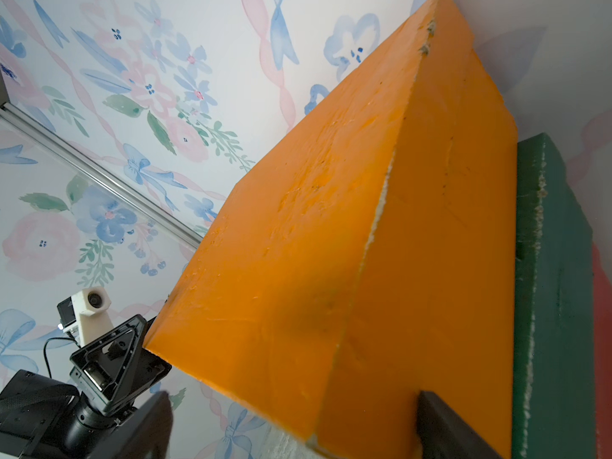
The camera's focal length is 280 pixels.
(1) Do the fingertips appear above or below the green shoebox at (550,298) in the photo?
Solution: below
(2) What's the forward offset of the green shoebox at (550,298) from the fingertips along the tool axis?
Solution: ~0.077 m
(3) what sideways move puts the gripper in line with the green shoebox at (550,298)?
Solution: right: 0.148 m
